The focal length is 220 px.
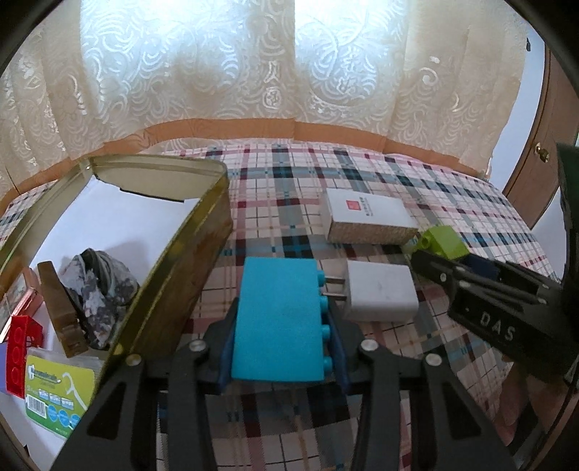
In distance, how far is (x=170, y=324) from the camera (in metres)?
0.099

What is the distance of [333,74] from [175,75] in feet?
0.664

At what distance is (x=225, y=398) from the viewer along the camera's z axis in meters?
0.095

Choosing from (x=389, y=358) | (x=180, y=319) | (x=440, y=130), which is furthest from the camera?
(x=440, y=130)

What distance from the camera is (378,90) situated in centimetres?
22.2

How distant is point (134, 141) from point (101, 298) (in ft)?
0.863

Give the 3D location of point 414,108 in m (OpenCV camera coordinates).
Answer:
(0.201, -0.214, 0.245)

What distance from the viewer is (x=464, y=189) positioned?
0.287 meters

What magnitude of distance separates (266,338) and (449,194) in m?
0.334

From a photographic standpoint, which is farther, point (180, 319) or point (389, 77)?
point (389, 77)

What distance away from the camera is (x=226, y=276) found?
0.145 m

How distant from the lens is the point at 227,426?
0.275ft

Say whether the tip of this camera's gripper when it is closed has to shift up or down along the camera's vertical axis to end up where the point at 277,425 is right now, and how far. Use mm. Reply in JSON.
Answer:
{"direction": "down", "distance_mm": 56}

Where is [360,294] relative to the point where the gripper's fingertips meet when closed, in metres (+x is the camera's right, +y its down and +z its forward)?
(0.045, -0.008, -0.010)

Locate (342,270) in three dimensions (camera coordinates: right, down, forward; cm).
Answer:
(3.9, 1.5, 14.4)

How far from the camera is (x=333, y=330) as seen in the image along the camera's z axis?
0.292 feet

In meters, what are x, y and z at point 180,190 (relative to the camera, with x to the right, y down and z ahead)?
(-0.089, -0.049, 0.172)

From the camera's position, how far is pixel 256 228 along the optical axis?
0.176 metres

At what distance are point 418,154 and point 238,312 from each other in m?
0.385

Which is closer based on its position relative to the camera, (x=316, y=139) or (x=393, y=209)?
(x=393, y=209)

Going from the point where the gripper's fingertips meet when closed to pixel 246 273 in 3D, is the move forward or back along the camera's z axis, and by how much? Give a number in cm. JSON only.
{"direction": "back", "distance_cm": 2.1}

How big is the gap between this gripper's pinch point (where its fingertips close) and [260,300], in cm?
3.4

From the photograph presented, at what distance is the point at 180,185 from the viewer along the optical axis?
16.7 cm

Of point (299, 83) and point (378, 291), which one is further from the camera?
point (299, 83)

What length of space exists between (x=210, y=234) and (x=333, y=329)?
0.090 m

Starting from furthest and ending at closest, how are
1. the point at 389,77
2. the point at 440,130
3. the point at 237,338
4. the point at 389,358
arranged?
1. the point at 440,130
2. the point at 389,77
3. the point at 237,338
4. the point at 389,358

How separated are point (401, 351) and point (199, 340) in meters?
0.120
